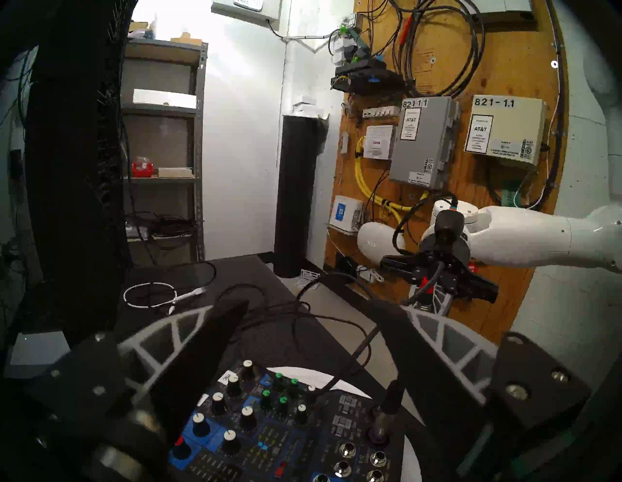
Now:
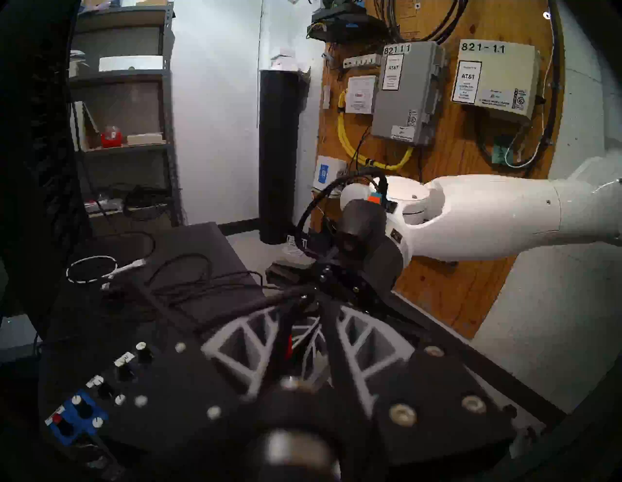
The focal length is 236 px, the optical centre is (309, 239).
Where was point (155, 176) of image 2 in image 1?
[179, 207]
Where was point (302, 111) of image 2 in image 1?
[319, 154]
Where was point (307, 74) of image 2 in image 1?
[326, 120]
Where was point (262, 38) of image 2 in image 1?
[284, 85]
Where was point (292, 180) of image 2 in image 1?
[308, 217]
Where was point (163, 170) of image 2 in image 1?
[187, 202]
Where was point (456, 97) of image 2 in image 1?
[469, 148]
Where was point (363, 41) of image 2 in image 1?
[381, 93]
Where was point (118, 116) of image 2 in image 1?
[148, 147]
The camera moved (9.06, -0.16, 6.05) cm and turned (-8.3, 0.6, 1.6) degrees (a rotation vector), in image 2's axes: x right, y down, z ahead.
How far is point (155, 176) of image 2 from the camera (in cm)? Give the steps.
Match in image 1: (179, 207)
Lens distortion: too large to triangulate
Estimated depth ≈ 144.9 cm
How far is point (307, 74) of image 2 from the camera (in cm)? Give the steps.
Match in image 1: (326, 120)
Lens distortion: too large to triangulate
Estimated depth ≈ 142.5 cm
